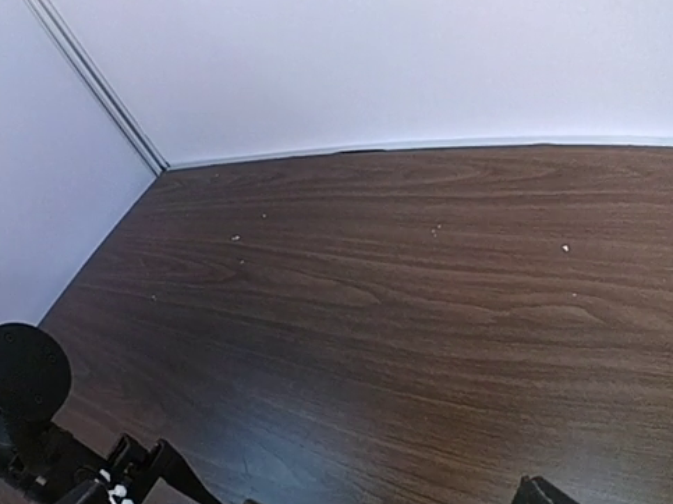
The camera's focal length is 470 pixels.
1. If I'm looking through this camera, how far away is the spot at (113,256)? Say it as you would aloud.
Seven hundred fifty-one millimetres
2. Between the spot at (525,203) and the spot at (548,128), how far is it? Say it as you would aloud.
One hundred thirty-seven millimetres
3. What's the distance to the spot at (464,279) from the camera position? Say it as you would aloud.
Four hundred twenty-seven millimetres
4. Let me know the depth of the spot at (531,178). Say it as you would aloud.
Four hundred eighty-one millimetres
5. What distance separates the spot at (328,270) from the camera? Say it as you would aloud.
Five hundred ten millimetres
